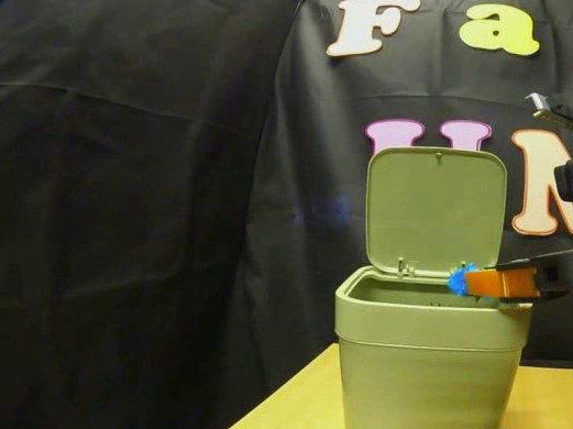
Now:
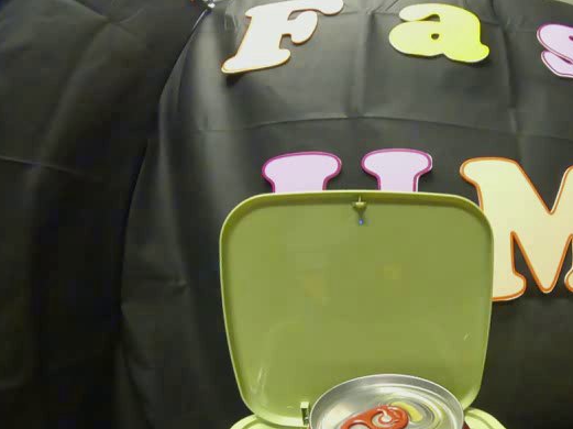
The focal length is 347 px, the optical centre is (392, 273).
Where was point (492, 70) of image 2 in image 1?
[541, 61]
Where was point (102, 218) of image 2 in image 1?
[236, 161]
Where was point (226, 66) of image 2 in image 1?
[329, 50]
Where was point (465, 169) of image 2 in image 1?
[516, 137]
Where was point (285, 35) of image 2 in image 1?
[375, 27]
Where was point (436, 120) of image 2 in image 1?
[496, 100]
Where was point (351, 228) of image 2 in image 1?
[432, 170]
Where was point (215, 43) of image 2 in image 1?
[315, 29]
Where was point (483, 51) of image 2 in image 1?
[534, 45]
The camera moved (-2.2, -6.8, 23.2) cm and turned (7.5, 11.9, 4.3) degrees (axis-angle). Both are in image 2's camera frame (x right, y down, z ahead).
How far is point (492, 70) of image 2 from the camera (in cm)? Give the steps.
In image 1: (541, 61)
Lens distortion: too large to triangulate
Depth by eye ≈ 60.6 cm
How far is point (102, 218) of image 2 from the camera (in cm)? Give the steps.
In image 1: (236, 161)
Lens distortion: too large to triangulate
Depth by eye ≈ 48.2 cm
